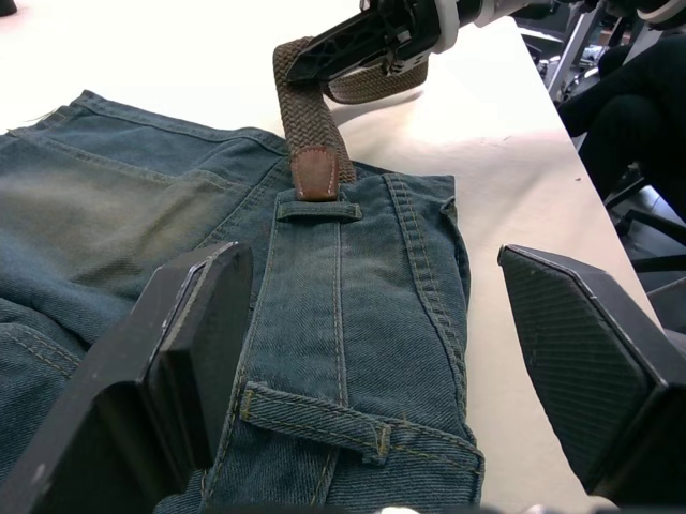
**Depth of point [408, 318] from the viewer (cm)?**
20.1 cm

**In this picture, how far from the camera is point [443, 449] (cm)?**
14.8 cm

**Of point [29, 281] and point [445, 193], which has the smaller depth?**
Point [29, 281]

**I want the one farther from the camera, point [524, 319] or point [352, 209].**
Point [352, 209]

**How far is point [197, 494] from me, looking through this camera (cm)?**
14.5 cm

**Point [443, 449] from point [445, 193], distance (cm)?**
18.4 cm

